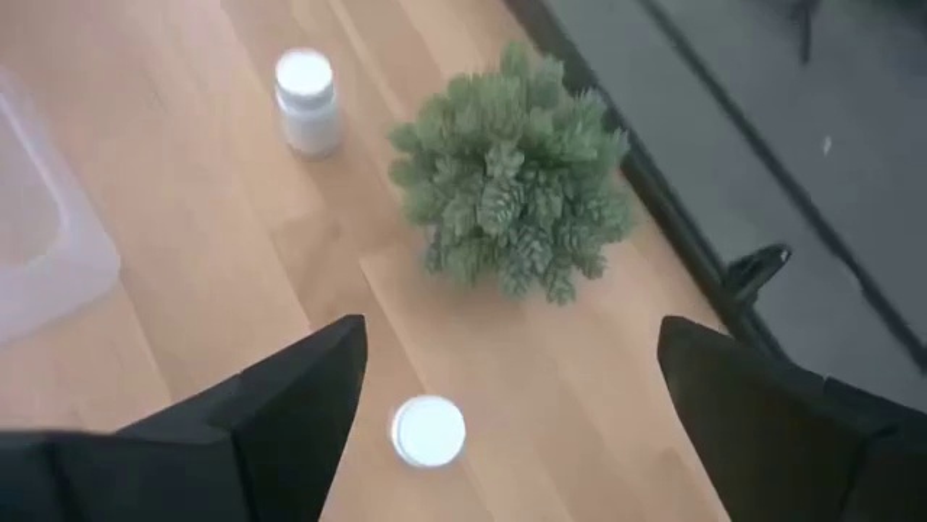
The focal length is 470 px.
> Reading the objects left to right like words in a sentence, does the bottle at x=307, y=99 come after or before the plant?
Before.
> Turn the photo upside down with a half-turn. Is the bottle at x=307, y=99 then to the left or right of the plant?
Right.
